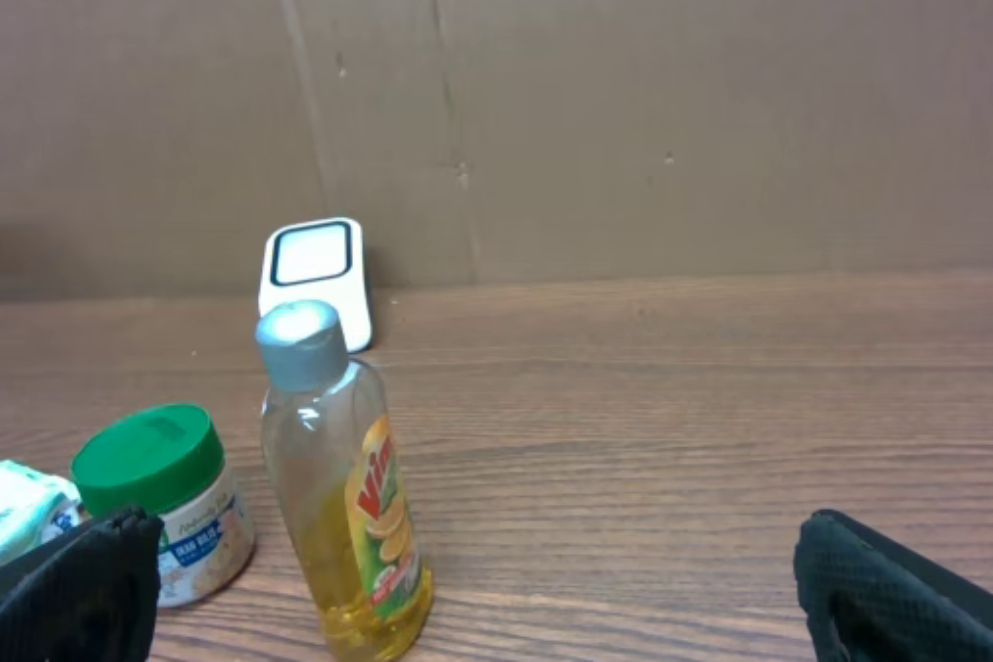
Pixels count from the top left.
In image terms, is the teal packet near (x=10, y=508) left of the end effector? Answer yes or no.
yes
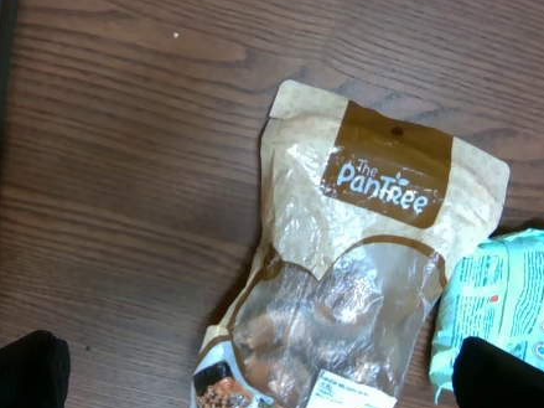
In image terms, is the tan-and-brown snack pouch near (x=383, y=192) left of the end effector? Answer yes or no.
no
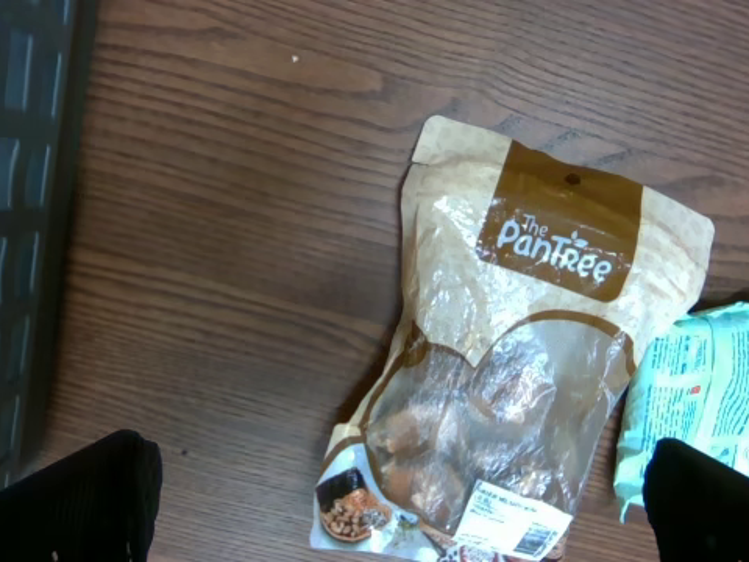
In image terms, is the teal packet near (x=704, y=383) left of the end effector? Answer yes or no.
no
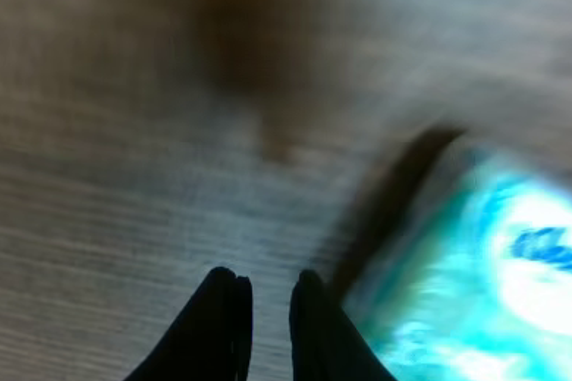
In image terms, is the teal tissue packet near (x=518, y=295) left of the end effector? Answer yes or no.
no
